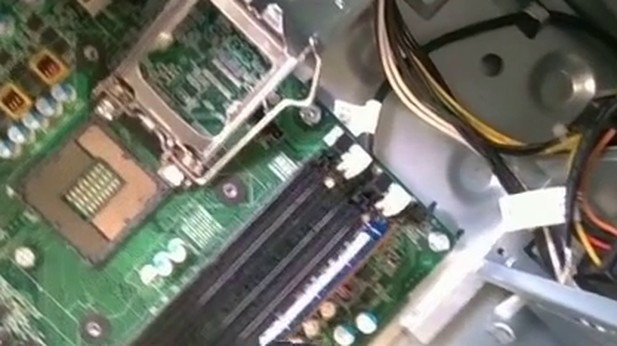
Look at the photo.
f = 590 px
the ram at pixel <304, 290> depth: 22.3 centimetres.
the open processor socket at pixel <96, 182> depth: 22.4 centimetres.
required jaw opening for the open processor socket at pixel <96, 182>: 4.1 centimetres.
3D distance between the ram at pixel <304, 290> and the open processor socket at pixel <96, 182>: 8.9 centimetres.
